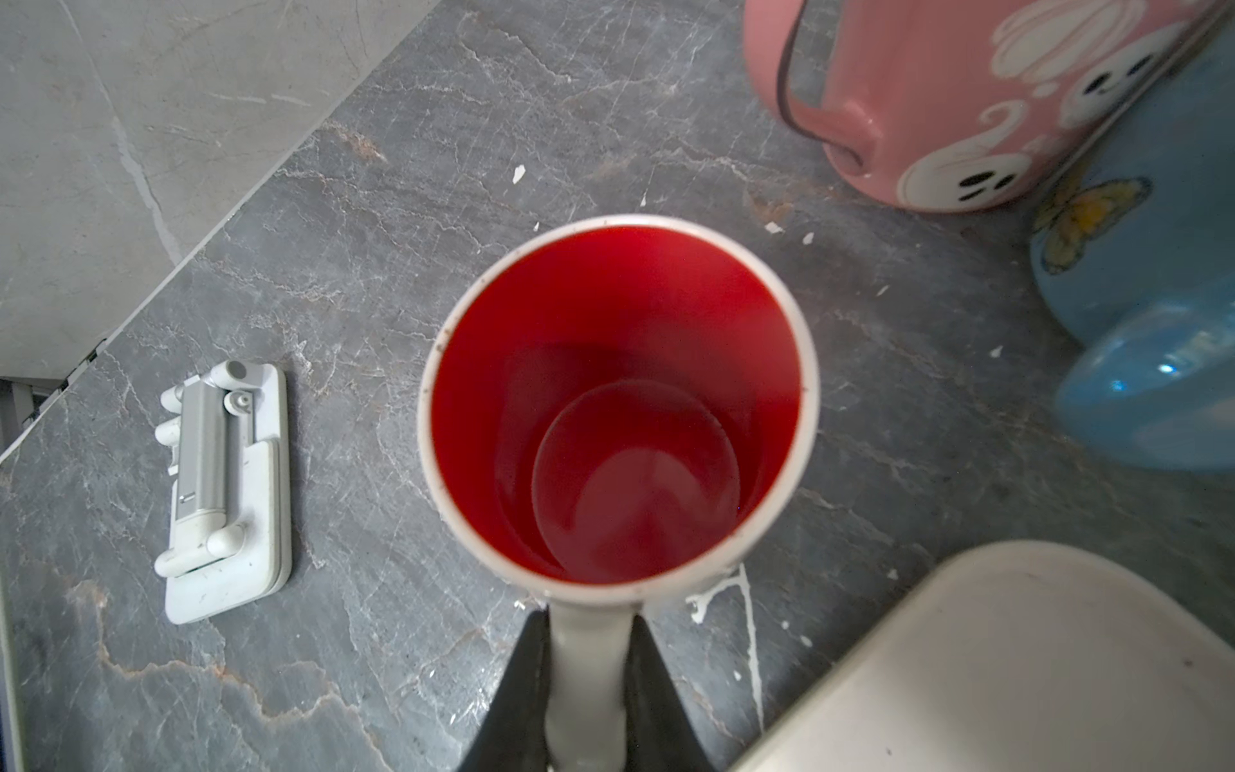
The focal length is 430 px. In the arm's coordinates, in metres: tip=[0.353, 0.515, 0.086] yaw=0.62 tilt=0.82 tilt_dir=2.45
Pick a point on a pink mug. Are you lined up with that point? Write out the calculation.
Pink mug: pixel (936, 100)
Where the gripper would land, going straight down: (584, 633)
Error right in the picture ≈ 0.099 m
Error up in the picture ≈ 0.128 m
Picture right, in the arm's axes = (cos(yaw), sin(yaw)) = (cos(0.62), sin(0.62)) = (0.814, 0.581)
Picture up, in the arm's axes = (-sin(yaw), cos(yaw)) = (-0.581, 0.814)
Move = error right · picture right + error up · picture up = 0.099 · (0.814, 0.581) + 0.128 · (-0.581, 0.814) = (0.006, 0.162) m
Target = tip + move = (0.353, 0.515) + (0.006, 0.162) = (0.359, 0.677) m
Length of the move = √(0.006² + 0.162²) = 0.162 m
Lined up (within 0.02 m)? 0.162 ≥ 0.02, so no
